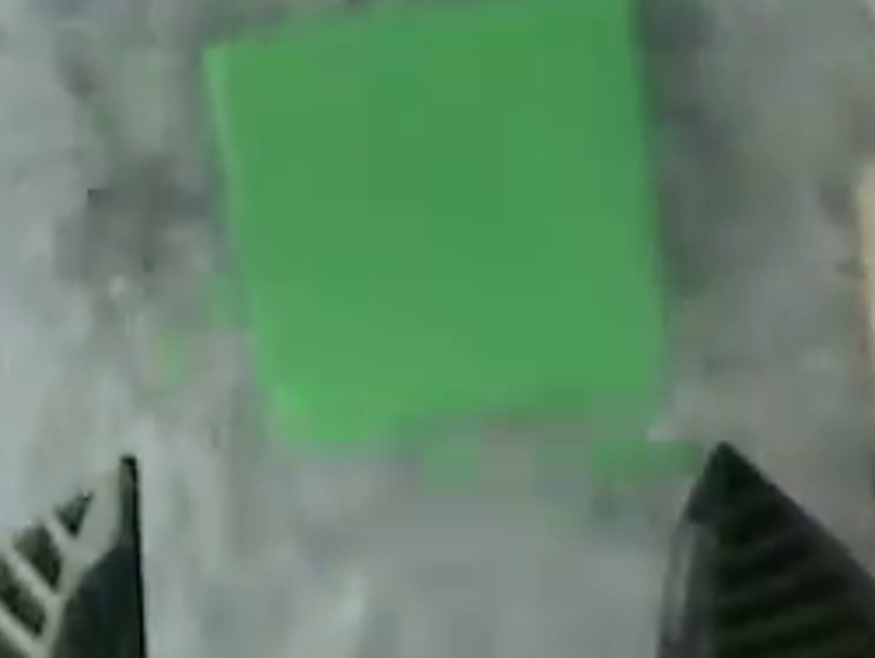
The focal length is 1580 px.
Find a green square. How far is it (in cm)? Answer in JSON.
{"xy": [435, 208], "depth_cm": 13.0}
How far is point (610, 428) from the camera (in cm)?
14.6
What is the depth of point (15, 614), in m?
0.110
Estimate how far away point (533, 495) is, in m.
0.148
